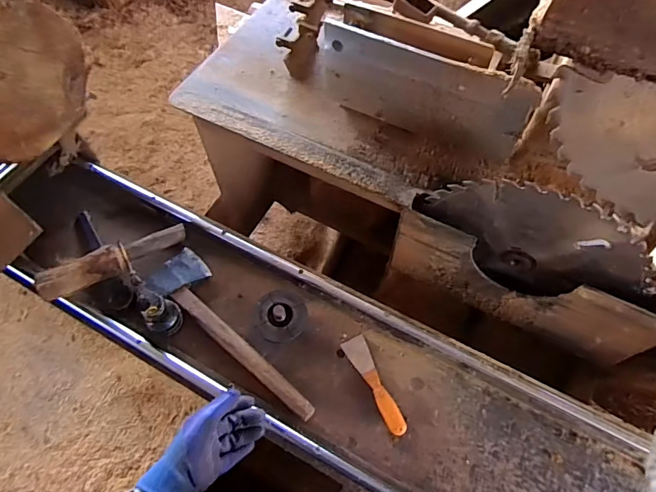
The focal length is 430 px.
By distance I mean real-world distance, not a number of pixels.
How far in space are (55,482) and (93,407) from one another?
0.738 ft

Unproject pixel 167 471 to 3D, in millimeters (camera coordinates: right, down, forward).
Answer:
(-195, 273, 527)

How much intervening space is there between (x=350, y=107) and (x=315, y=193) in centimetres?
36.4

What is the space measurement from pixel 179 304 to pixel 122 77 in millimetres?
1849

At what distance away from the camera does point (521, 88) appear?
71.4cm

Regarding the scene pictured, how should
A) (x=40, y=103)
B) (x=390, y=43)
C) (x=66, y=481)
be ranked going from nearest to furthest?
1. (x=390, y=43)
2. (x=40, y=103)
3. (x=66, y=481)

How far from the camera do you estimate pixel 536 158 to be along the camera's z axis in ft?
2.843

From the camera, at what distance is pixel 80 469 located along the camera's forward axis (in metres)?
1.323

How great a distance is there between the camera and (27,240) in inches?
30.71

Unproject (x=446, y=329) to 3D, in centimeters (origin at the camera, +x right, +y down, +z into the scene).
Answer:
(33.4, 23.4, 121.9)

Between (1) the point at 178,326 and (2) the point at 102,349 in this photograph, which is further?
(2) the point at 102,349

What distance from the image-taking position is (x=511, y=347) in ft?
3.721

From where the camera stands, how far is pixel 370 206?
1188mm

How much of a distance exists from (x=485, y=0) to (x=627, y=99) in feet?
2.112

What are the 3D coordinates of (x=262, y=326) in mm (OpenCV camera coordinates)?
(-125, 155, 835)

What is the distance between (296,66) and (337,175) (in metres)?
0.301

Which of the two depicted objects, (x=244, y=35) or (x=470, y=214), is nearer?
(x=470, y=214)

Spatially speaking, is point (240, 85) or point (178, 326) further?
point (240, 85)

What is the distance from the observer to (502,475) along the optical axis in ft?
2.456

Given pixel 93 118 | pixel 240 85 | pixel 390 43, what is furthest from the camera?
pixel 93 118

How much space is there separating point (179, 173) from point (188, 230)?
1.004m

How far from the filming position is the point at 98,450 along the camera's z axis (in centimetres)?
136.8

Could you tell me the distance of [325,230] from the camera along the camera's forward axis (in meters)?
1.782
